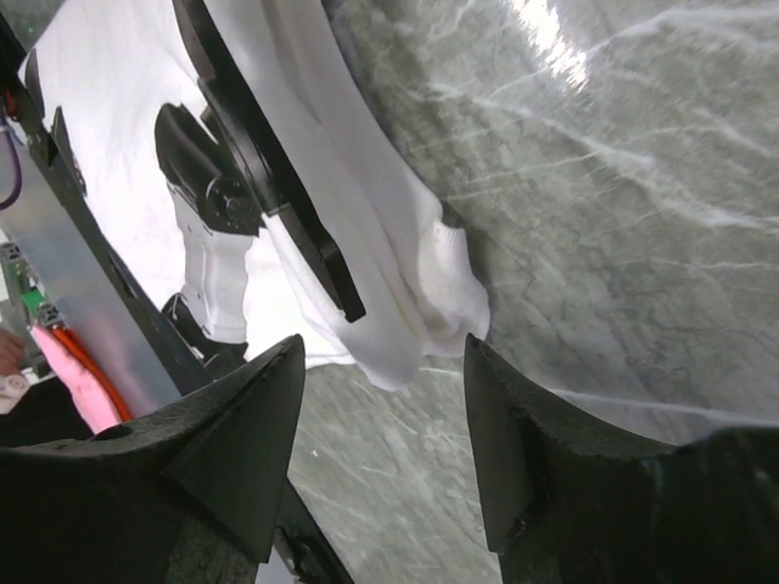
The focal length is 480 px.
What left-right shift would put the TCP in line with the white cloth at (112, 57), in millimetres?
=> 122 left
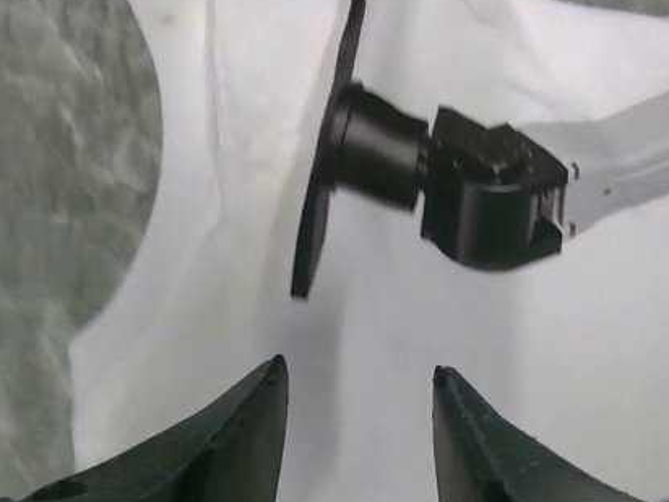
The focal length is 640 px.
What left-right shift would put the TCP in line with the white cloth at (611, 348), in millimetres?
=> 87 right
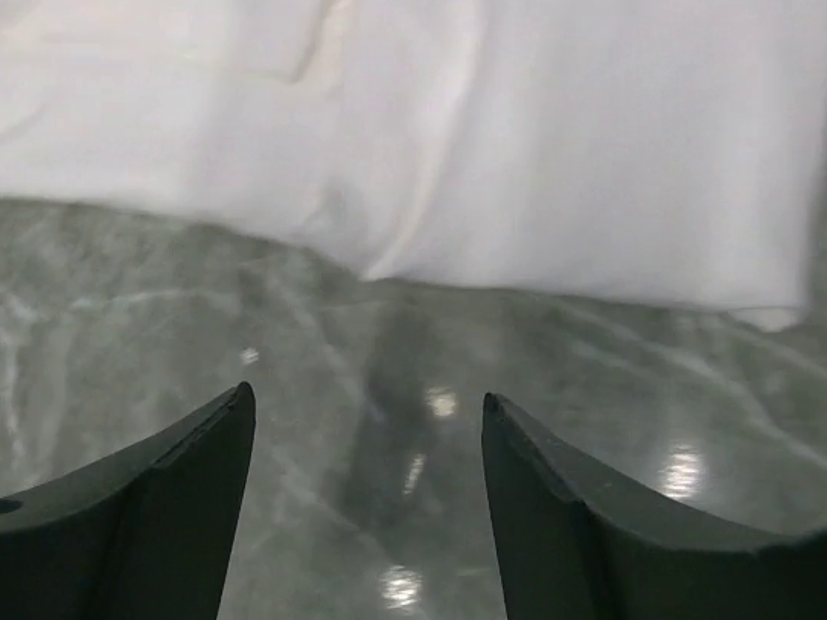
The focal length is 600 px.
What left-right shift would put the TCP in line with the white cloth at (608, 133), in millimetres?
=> 88 right
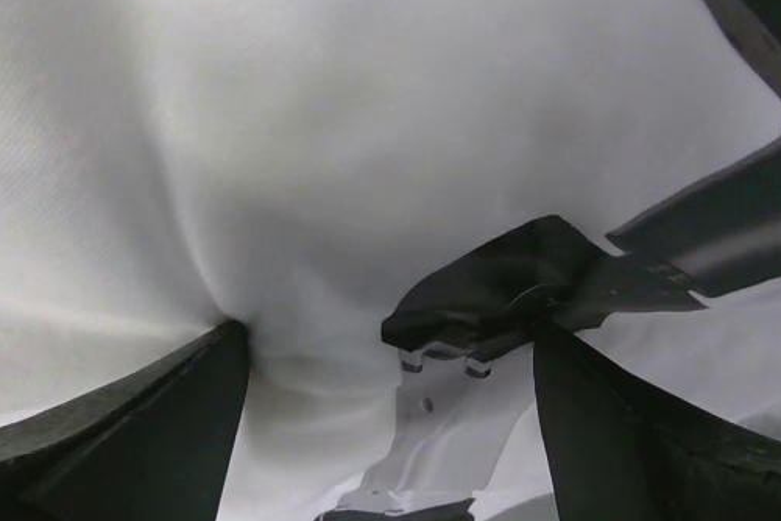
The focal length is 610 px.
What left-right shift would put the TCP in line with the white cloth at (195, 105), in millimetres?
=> 29 left
